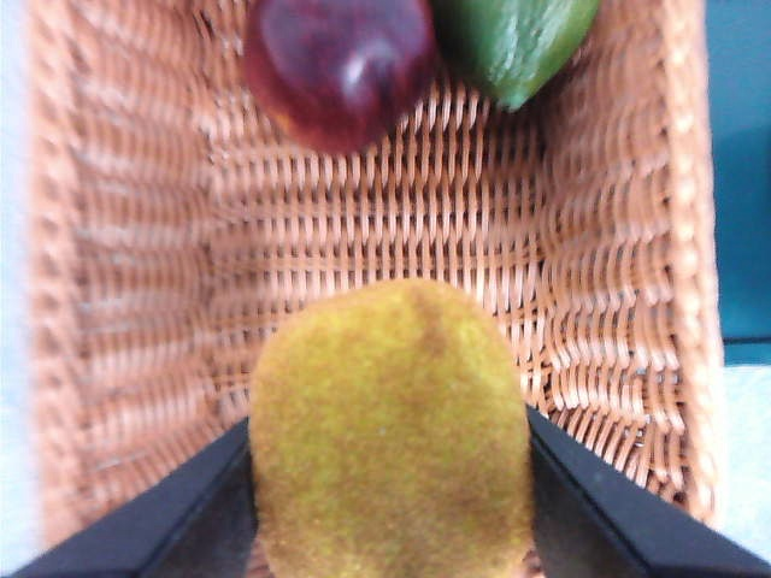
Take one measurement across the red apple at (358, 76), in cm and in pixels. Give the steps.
True span ~ 6.0 cm
Edges: (245, 76), (433, 76)
Span in the image = 433 - 245 = 188 px
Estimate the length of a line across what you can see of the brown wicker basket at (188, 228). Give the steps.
True span ~ 19.7 cm
Edges: (34, 271), (712, 248)
Span in the image = sqrt((712 - 34)**2 + (271 - 248)**2) = 678 px
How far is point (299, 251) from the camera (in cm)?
21.2
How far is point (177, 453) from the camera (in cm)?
19.1
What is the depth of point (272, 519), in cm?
9.7
